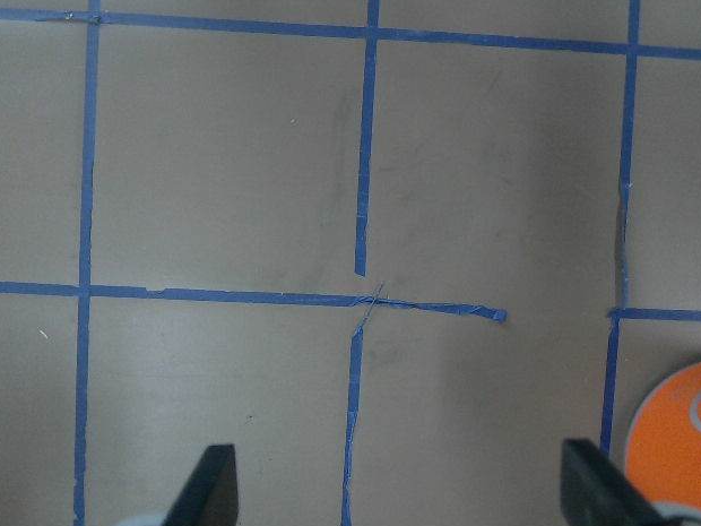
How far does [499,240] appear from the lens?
474mm

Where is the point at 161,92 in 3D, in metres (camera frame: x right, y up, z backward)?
(-0.165, 0.149, -0.459)

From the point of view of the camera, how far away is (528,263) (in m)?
0.476

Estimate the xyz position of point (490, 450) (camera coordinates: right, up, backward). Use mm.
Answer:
(129, -174, -485)

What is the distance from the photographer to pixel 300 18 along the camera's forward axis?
459 millimetres

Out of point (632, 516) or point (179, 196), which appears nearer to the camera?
point (632, 516)

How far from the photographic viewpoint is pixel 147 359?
47.2cm

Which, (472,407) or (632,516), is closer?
(632,516)

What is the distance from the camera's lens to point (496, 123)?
1.535 feet

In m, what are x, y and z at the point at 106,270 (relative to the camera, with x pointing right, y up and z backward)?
(-0.216, -0.007, -0.467)

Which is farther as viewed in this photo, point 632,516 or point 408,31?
point 408,31

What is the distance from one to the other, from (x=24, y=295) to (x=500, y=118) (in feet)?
1.480

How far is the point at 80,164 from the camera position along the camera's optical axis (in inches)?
18.16

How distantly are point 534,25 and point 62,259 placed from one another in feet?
1.528

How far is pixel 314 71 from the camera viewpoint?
1.515ft

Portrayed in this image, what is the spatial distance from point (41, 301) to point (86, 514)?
199 millimetres

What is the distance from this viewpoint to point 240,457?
0.480 meters

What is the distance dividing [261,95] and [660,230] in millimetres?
380

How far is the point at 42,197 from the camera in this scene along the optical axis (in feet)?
1.515

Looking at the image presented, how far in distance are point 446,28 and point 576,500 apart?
1.391 feet

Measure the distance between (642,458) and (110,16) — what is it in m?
0.609
